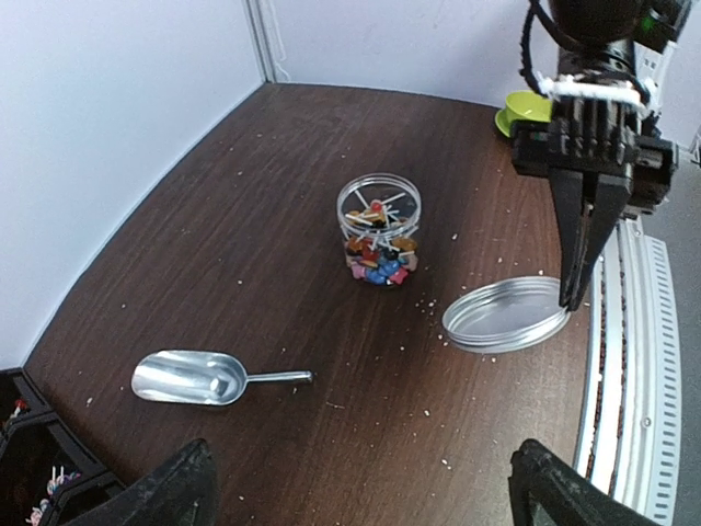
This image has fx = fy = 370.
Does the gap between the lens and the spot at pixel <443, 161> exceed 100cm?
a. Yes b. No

b

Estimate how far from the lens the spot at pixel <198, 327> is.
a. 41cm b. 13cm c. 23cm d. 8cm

a

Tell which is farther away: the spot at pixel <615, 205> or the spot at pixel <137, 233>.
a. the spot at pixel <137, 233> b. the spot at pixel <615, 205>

a

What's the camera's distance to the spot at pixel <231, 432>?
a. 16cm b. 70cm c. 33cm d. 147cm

c

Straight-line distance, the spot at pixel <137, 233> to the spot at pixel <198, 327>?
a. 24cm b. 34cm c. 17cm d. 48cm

a

